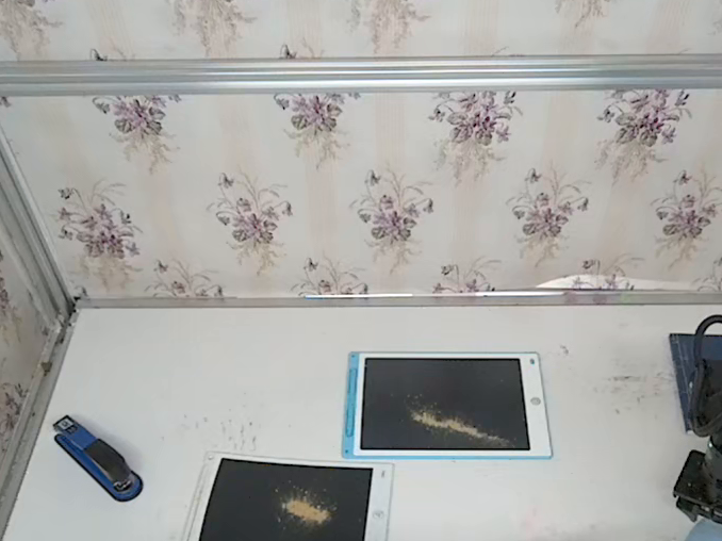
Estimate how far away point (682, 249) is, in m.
1.239
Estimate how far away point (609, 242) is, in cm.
122.5
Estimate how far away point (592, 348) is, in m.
1.181
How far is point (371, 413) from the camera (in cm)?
109.3
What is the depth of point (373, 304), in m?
1.276
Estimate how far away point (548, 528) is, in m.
0.983
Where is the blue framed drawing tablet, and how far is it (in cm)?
(452, 405), 110.6 cm
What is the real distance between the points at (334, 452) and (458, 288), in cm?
37.4
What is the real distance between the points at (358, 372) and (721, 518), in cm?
52.7
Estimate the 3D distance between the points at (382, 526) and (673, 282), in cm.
65.1
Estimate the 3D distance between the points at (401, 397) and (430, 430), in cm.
6.8
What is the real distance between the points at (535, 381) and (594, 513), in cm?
22.4
